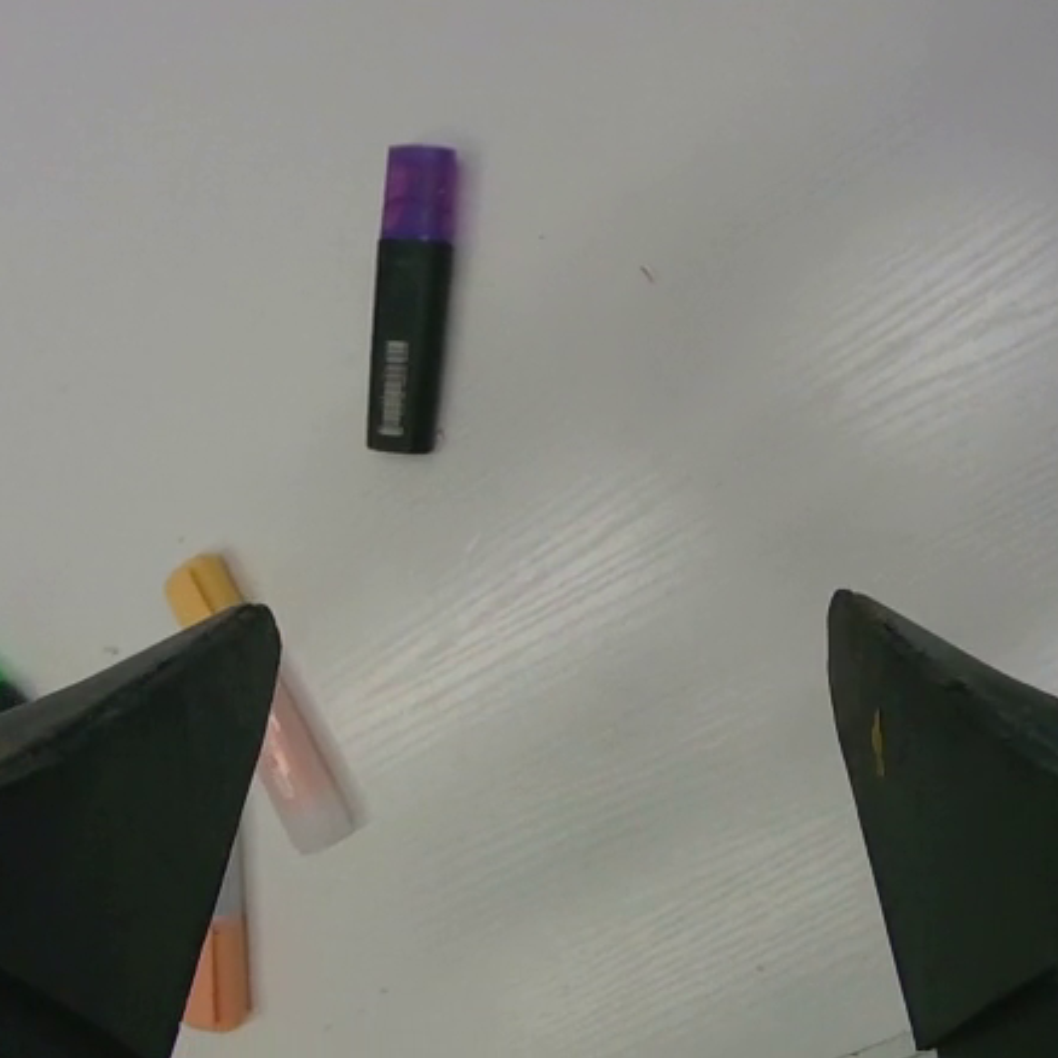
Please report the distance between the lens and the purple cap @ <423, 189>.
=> 319 mm
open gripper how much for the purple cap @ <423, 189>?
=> 25 mm
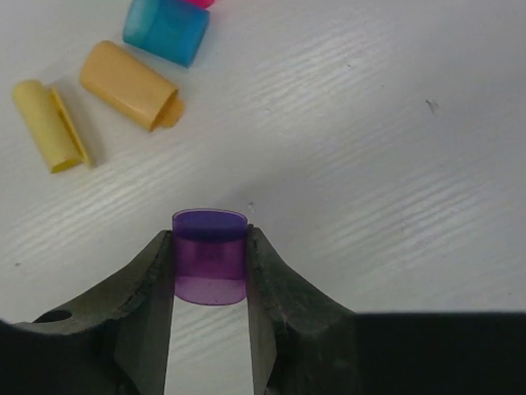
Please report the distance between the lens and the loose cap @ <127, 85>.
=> 171 mm
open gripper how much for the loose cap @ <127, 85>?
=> 23 mm
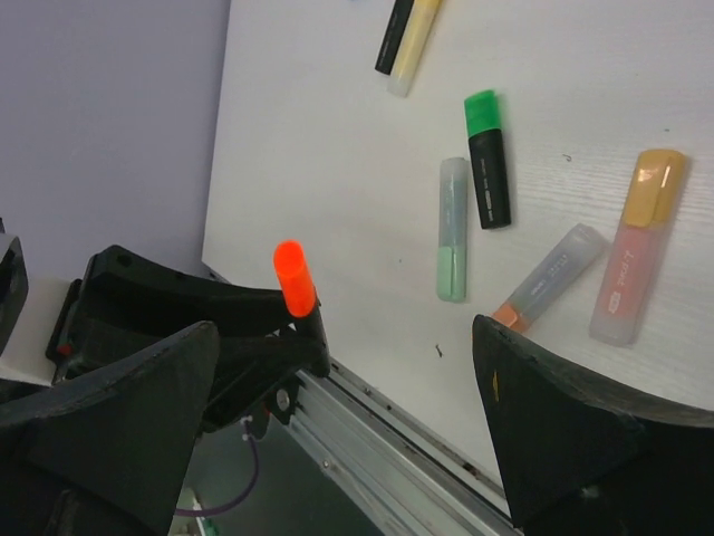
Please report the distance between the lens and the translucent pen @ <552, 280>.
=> 297 mm
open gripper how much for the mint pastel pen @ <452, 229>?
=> 22 mm
